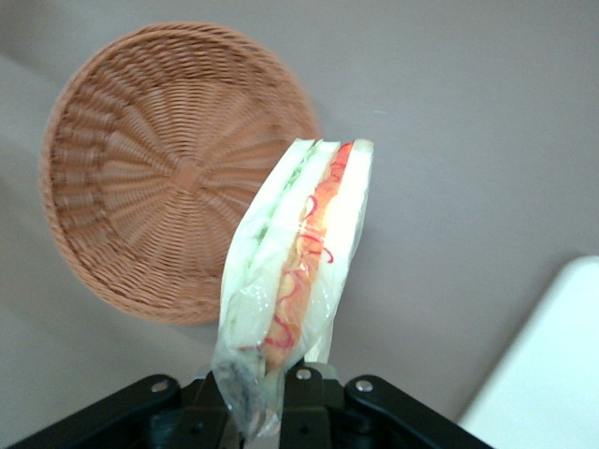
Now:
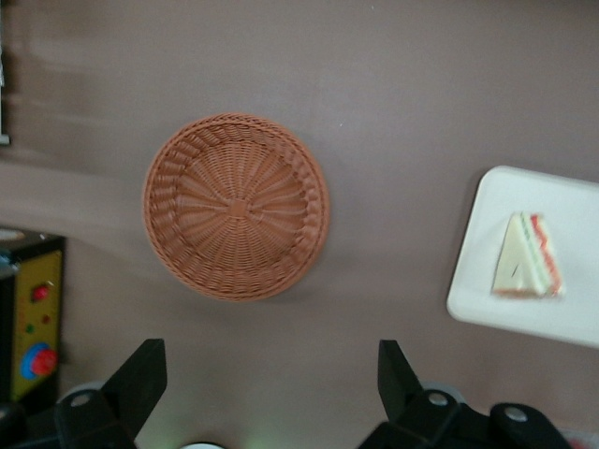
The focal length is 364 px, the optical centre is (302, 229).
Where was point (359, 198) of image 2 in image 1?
[369, 228]
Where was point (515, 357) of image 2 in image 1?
out of view
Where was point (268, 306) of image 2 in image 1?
[180, 337]
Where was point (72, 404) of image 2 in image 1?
on the gripper
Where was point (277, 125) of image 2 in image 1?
[282, 66]
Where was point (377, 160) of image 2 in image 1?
[416, 181]
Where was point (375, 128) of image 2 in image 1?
[429, 133]
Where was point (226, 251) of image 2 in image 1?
[148, 233]
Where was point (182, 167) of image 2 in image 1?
[132, 91]
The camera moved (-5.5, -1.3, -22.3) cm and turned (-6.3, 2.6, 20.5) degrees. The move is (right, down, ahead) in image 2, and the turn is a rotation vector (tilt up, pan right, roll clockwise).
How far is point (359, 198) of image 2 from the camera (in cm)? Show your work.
Match in image 1: (369, 228)
Lens distortion: small
With the camera's turn undone = (369, 228) rotated by (6.3, -2.6, -20.5) degrees = (341, 168)
Parallax in y = 168 − 198 = -30 px
Pixels from centre = 168 − 229 = -61 px
Depth = (focal length × move down − pixels from centre × move ahead) / parallax = (364 × (-1.3) − (-61) × (-22.3)) / (-30) = (-473.2 − 1360.3) / (-30) = -1833.5 / (-30) = 61.1 cm
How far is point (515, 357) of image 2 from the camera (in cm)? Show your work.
Match in image 1: out of view, so can't triangulate
Estimated depth ≈ 64.6 cm
